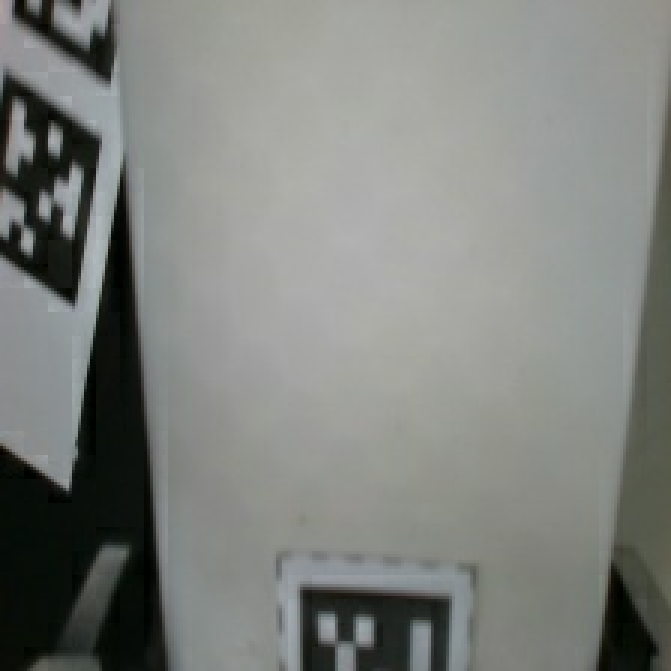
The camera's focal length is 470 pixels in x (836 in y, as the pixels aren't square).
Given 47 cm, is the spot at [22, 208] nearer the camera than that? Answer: Yes
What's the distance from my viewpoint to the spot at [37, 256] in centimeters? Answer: 23.2 cm
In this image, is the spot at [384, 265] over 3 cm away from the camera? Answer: Yes
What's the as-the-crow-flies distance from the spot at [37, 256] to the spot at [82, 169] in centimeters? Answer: 3.4 cm
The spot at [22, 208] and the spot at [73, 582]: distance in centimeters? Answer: 11.1 cm
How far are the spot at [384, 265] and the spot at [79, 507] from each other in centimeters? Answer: 24.1 cm
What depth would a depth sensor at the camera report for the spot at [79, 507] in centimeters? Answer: 24.6 cm
